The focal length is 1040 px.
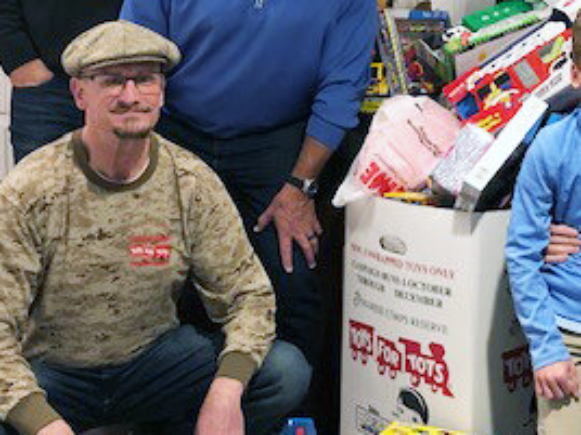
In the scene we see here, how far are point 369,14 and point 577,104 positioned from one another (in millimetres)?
540

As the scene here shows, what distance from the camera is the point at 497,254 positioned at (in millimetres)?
2119

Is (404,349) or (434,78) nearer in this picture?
(404,349)

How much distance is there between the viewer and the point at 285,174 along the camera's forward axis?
2.47 m

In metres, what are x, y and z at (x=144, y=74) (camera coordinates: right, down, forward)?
(-0.28, -0.28, 2.04)

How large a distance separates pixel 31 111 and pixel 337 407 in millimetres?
1094

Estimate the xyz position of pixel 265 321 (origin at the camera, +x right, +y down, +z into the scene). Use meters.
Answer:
(-0.05, 0.21, 2.16)

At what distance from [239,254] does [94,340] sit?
1.10ft

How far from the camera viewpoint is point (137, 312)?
2182 millimetres

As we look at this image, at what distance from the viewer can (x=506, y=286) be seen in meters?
2.14

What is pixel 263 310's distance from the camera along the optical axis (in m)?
2.17

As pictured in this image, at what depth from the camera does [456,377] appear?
2139mm

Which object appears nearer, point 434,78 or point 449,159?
point 449,159

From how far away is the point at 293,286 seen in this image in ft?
8.19

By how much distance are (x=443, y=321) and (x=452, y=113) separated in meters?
0.54

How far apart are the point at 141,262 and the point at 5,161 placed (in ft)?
10.3

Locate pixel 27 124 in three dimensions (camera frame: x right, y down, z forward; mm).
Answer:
(-665, -240, 2714)

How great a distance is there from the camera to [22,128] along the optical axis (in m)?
2.73

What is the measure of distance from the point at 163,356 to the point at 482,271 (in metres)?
0.68

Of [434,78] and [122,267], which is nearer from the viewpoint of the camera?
[122,267]

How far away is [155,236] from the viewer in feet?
6.95
